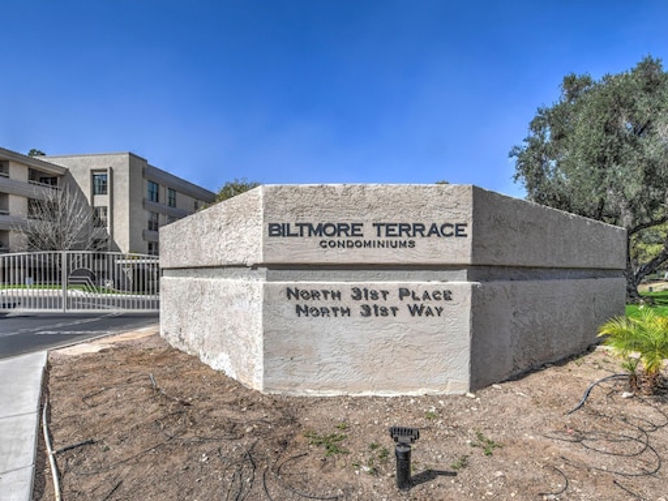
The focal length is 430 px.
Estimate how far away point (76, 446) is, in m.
4.016
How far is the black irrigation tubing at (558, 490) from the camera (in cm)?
333.6
